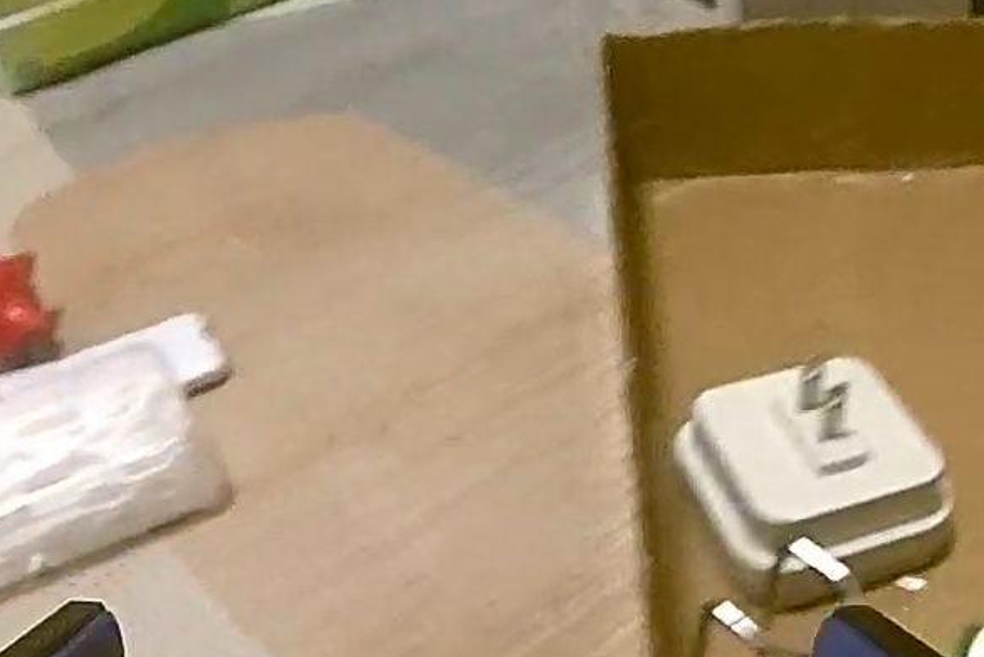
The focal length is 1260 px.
Swinging the camera left or right: which one points it more away from the white plug adapter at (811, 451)?
Left.

Pushing the white plug adapter leftward: does that bring it nearer the image centre?
Yes.

